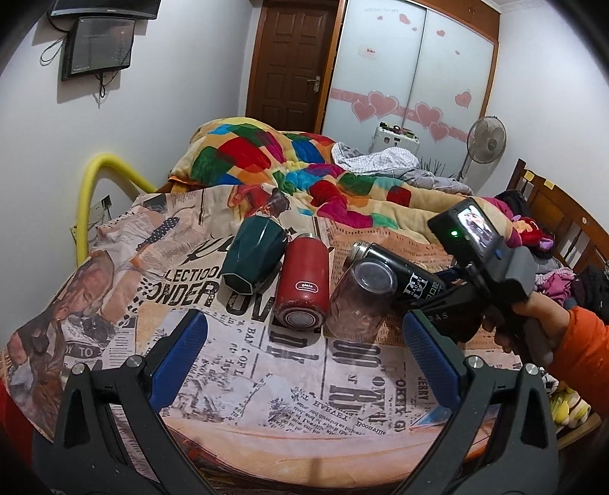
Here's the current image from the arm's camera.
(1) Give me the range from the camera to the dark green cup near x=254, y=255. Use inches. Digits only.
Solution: 10.7
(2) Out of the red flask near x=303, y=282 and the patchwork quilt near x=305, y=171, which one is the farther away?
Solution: patchwork quilt
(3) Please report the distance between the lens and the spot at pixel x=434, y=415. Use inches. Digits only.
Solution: 7.3
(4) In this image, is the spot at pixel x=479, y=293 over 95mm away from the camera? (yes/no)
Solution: yes
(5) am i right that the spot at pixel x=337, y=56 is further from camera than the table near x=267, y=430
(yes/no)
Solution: yes
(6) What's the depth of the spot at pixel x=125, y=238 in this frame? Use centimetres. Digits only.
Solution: 37.6
